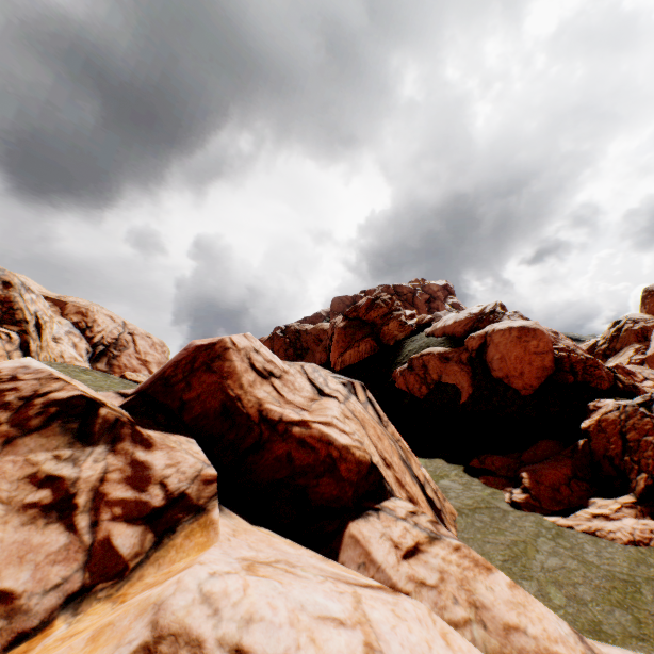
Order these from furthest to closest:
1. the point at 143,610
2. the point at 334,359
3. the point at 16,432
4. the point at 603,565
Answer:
the point at 334,359 > the point at 603,565 > the point at 16,432 > the point at 143,610

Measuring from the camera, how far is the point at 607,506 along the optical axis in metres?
14.9

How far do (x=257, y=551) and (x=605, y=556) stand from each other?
46.0 feet

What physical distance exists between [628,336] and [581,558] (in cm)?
5600

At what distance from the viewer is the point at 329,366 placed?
2029 inches

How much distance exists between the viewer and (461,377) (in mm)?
27262

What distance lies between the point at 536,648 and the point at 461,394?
2174 centimetres

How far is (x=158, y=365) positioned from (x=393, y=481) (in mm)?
80970

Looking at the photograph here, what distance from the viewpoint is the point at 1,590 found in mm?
4445

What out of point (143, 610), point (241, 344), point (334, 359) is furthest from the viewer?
point (334, 359)

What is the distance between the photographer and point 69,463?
611 cm

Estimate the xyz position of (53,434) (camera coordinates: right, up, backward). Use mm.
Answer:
(-5073, -2012, -6389)

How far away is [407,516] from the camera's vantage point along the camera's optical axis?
345 inches

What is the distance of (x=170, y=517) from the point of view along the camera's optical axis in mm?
5786

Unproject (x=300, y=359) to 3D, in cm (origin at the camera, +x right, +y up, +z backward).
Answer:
(-475, -618, -6262)

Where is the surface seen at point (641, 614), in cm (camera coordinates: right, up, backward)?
(912, -835, -959)

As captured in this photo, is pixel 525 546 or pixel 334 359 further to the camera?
pixel 334 359

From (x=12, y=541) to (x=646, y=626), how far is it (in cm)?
1499

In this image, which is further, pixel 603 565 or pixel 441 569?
pixel 603 565

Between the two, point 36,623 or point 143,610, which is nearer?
point 143,610

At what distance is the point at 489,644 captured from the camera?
5869 millimetres

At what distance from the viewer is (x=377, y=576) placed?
6.96 m

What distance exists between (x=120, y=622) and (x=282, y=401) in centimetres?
718
